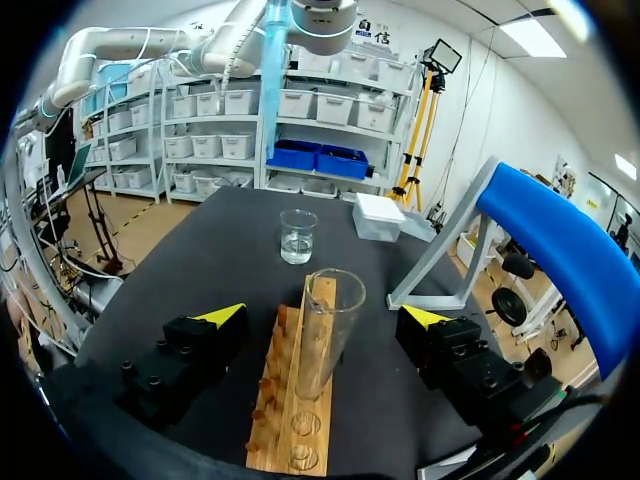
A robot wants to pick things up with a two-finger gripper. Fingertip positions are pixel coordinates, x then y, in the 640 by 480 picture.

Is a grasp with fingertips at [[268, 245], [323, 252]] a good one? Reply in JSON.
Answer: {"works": false, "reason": "slips"}

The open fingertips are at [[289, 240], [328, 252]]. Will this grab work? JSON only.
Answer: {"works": false, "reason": "finger_hits_object"}

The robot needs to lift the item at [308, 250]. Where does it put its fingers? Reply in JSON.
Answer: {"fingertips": [[273, 239], [320, 241]]}

